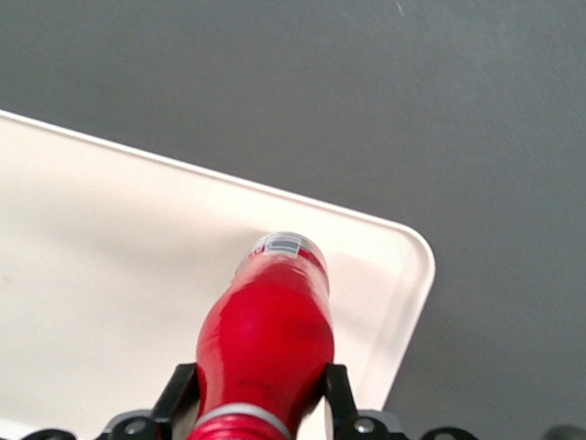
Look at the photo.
[request] Estimate depth: the surface at [502, 298]. I need it in cm.
[reply] The surface at [502, 298] sits about 34 centimetres away.
[request] Along the viewing direction, how far away is the bottle in cm?
[reply] It's 13 centimetres away.
[request] Does the gap between the lens and the tray near [57, 291] exceed 40 centimetres? (yes/no)
[reply] no
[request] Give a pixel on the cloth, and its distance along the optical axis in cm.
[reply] I don't see the cloth anywhere in the frame.
